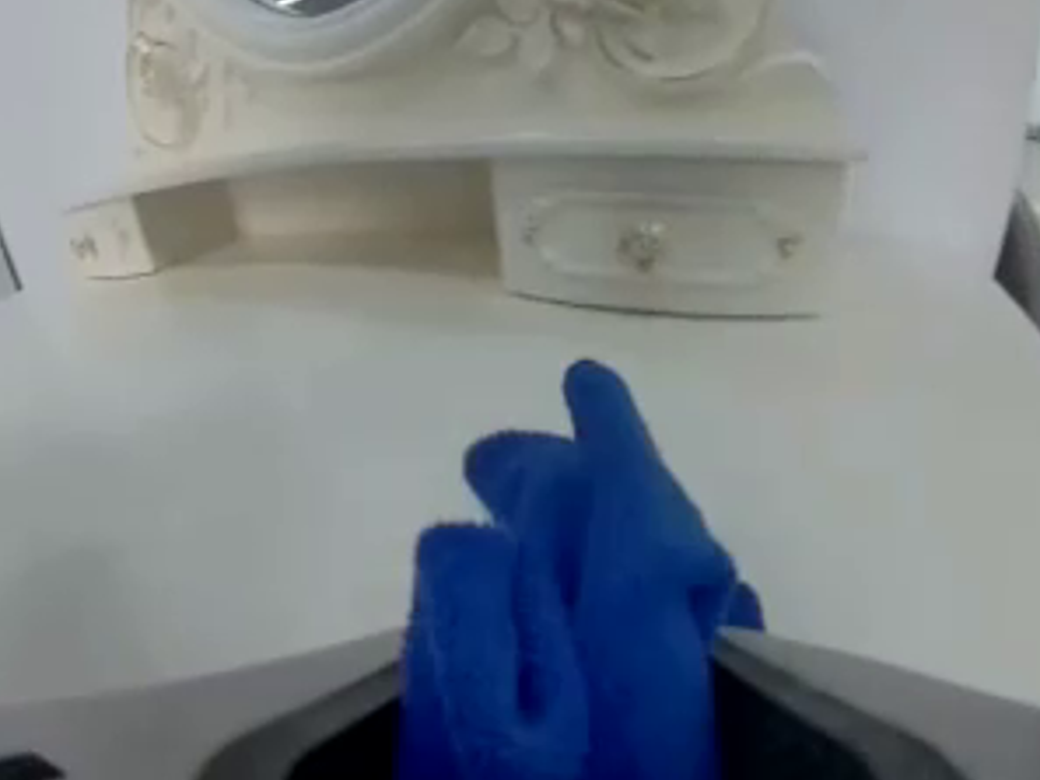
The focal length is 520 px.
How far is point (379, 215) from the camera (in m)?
0.436
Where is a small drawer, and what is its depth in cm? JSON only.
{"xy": [695, 239], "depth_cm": 23.7}
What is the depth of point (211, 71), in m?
0.411
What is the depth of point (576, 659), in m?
0.072
